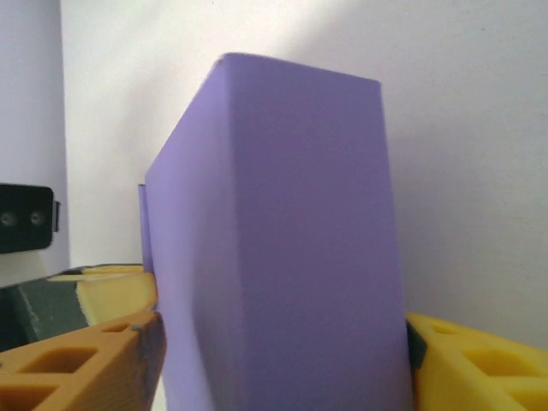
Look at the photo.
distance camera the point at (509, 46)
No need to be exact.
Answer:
9 cm
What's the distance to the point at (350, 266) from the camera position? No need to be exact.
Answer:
7 cm
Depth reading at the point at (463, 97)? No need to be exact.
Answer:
10 cm
